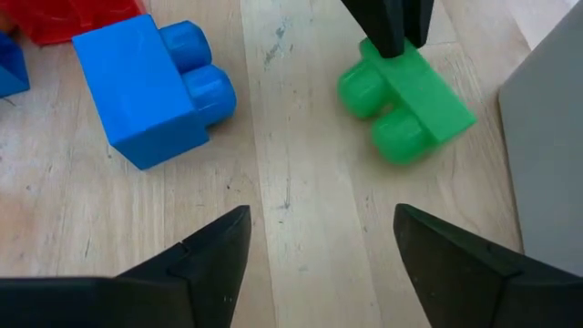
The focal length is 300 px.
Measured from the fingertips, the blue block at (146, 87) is ninety-six millimetres away.
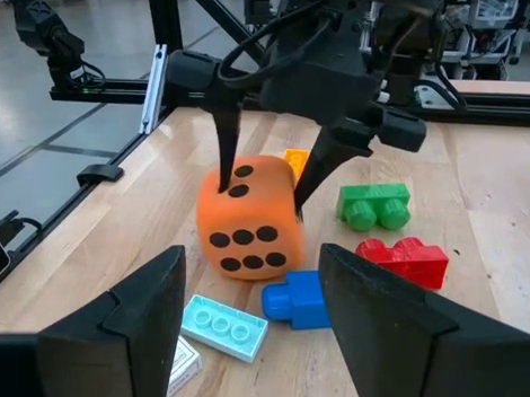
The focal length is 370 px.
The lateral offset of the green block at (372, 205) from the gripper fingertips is one hundred forty-one millimetres to the right.
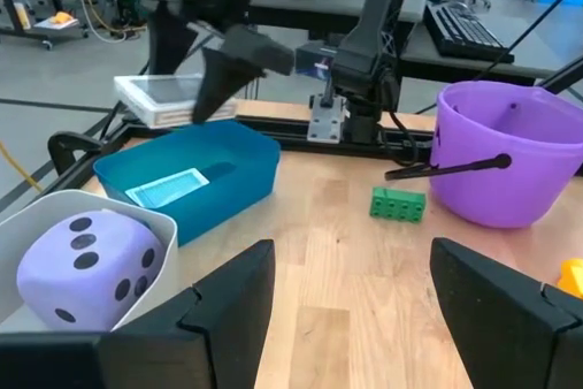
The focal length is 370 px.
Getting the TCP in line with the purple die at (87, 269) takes one hundred seventy-seven millimetres to the left and ninety-five millimetres down.
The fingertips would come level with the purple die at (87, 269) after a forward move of one hundred thirty-five millimetres.
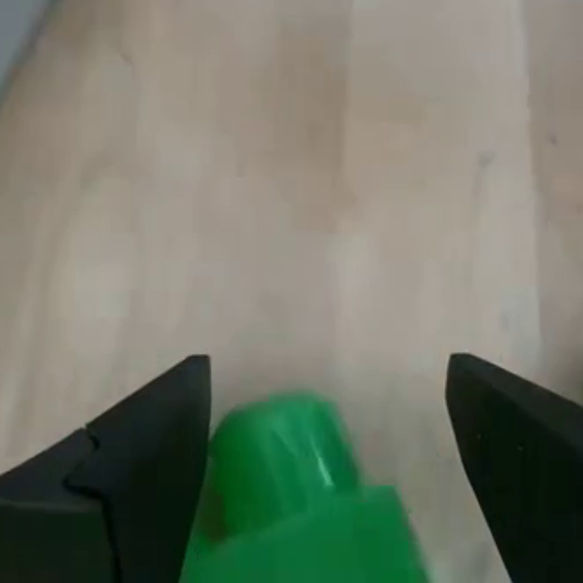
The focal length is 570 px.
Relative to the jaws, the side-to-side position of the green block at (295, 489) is six millimetres to the left.
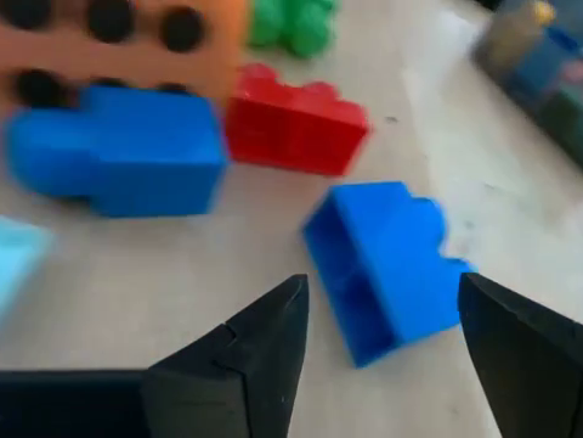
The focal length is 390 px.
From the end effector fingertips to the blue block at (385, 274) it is twenty-nine millimetres.
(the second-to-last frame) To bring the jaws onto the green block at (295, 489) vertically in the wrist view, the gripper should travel twelve millimetres down.
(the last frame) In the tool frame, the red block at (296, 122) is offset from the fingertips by thirty-one millimetres to the left, thirty-six millimetres up and seventy-four millimetres forward.
